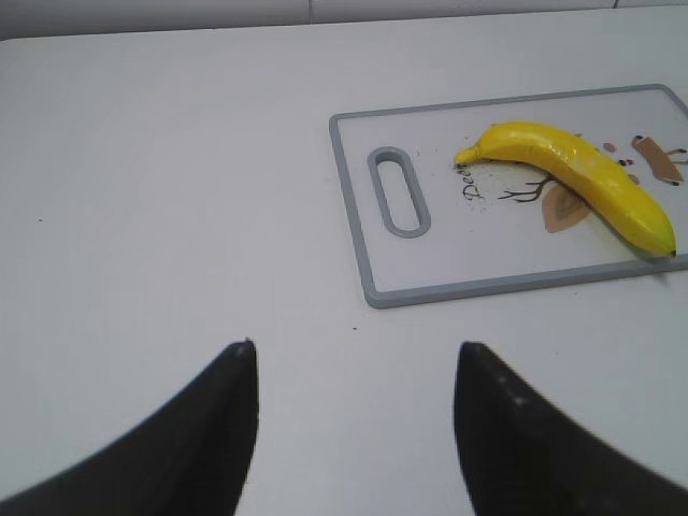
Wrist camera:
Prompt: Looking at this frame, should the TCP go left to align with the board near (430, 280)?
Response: Nope

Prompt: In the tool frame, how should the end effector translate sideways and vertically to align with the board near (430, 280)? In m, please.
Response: To center the board near (430, 280) on the tool axis, the gripper moves 0.061 m to the right and 0.097 m down.

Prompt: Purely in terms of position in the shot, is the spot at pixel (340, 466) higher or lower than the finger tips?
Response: In the shot, the spot at pixel (340, 466) appears lower than the finger tips.

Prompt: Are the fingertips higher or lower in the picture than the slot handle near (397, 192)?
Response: In the picture, the fingertips appear lower than the slot handle near (397, 192).

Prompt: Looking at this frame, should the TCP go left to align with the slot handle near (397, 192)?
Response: Nope

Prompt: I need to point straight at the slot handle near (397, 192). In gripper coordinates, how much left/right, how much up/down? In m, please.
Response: It's 0.041 m to the right and 0.050 m down.

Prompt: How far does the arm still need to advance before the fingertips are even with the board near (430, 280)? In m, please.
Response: 0.269 m along the approach axis.

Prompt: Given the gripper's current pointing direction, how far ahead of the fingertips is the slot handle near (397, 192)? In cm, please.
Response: Something like 35.3 cm.

